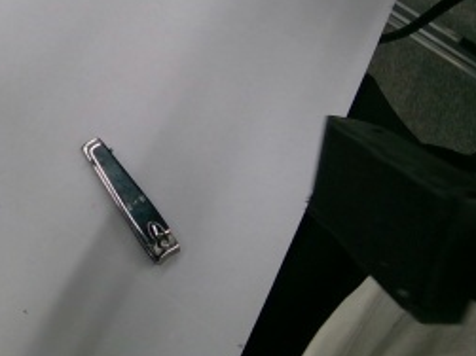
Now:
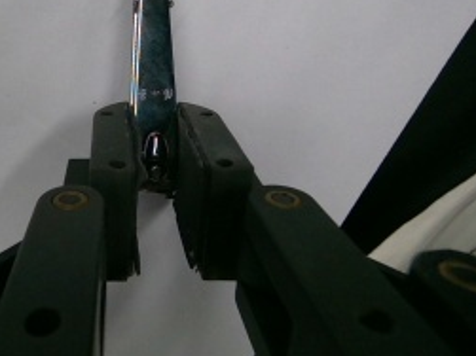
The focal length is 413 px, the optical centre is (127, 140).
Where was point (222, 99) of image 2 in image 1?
[179, 199]
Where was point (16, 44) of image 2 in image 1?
[41, 170]
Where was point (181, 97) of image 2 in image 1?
[151, 199]
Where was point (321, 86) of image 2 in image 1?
[244, 186]
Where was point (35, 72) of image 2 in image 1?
[54, 188]
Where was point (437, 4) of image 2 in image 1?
[311, 130]
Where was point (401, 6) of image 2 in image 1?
[288, 133]
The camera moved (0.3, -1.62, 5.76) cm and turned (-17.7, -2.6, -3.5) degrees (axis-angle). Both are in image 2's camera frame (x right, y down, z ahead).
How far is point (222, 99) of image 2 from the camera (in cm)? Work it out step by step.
Match in image 1: (179, 199)
Lens distortion: small
Corrected for the turn = (179, 199) rotated by (17.7, 2.6, 3.5) degrees = (199, 74)
Shift in y = 74 - 99 = -25 px
Pixels from centre = 74 - 140 = -66 px
Depth = (focal length * move down - pixels from centre * move ahead) / shift = (413 * (-1.62) - (-66) * 5.76) / (-25) = (-669.06 - (-380.16)) / (-25) = -288.9 / (-25) = 11.6 cm
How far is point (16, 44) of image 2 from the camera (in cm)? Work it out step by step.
Match in image 1: (41, 170)
Lens distortion: small
Corrected for the turn = (41, 170) rotated by (17.7, 2.6, 3.5) degrees = (61, 36)
Shift in x = 61 - 16 = 45 px
Pixels from centre = 61 - 127 = -66 px
Depth = (focal length * move right - pixels from centre * move ahead) / shift = (413 * 0.3 - (-66) * 5.76) / 45 = (123.9 - (-380.16)) / 45 = 504.06 / 45 = 11.2 cm
